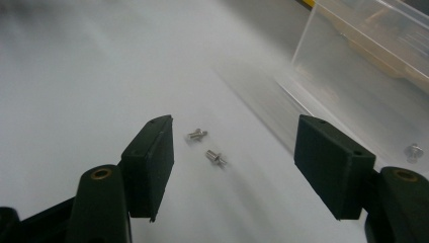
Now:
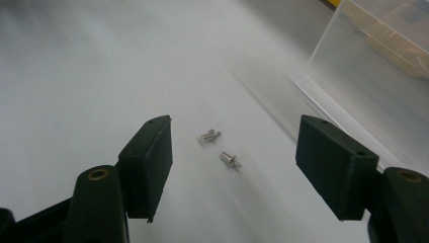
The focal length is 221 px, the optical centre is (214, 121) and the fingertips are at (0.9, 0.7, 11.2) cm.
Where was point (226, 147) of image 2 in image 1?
[212, 146]
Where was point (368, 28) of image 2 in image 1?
[349, 33]
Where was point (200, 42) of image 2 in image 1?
[190, 45]
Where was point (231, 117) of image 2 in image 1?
[217, 117]
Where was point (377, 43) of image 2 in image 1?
[359, 46]
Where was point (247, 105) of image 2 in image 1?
[233, 106]
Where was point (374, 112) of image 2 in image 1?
[356, 112]
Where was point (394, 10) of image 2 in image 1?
[368, 19]
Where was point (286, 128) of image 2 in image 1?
[271, 127]
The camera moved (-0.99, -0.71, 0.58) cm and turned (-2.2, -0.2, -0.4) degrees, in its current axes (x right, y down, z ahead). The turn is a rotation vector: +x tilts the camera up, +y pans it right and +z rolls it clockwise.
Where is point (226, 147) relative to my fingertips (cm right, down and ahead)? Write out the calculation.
Same point in image 1: (212, 146)
Lens distortion: small
Corrected for the turn = (212, 146) rotated by (2.2, 0.2, 0.4) degrees = (213, 137)
Shift in x = 213 - 226 = -13 px
Pixels from centre = 213 - 214 = -1 px
Depth = (focal length * move right - pixels from centre * move ahead) / shift = (221 * (-0.99) - (-1) * 0.58) / (-13) = (-218.79 - (-0.58)) / (-13) = -218.21 / (-13) = 16.8 cm
Right of the camera = (x - centre x) * depth / focal length = (226 - 214) * 16.8 / 221 = 0.9 cm
Down from the camera = (y - centre y) * depth / focal length = (147 - 121) * 16.8 / 221 = 2.0 cm
Offset = (right, down, depth) - fingertips = (0.9, 2.0, 16.8) - (0.9, 0.7, 11.2) = (0.0, 1.3, 5.6) cm
Between the fingers? no
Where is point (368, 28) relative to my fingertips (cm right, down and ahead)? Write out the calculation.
Same point in image 1: (349, 33)
Lens distortion: small
Corrected for the turn = (349, 33) rotated by (2.2, 0.2, 0.4) degrees = (353, 24)
Shift in x = 353 - 368 = -15 px
Pixels from centre = 353 - 214 = 139 px
Depth = (focal length * move right - pixels from centre * move ahead) / shift = (221 * (-0.99) - 139 * 0.58) / (-15) = (-218.79 - 80.62) / (-15) = -299.41 / (-15) = 20.0 cm
Right of the camera ≈ 14.2 cm
Down from the camera ≈ -8.5 cm
Offset = (right, down, depth) - fingertips = (14.2, -8.5, 20.0) - (0.9, 0.7, 11.2) = (13.3, -9.2, 8.8) cm
Between the fingers? no
